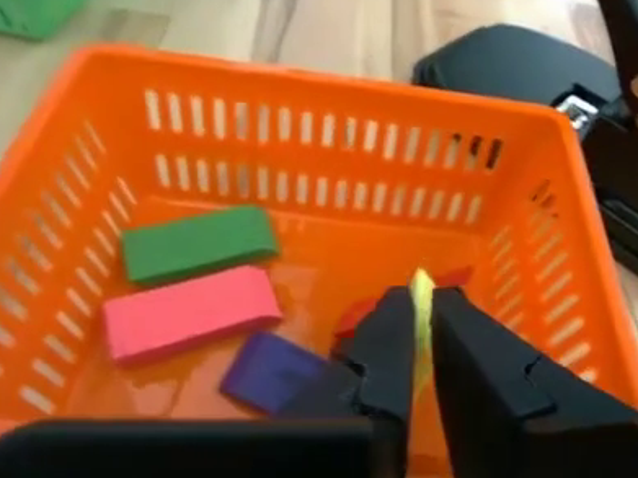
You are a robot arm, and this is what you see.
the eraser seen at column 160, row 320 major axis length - 5.0 centimeters
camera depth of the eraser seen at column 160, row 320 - 15.9 centimeters
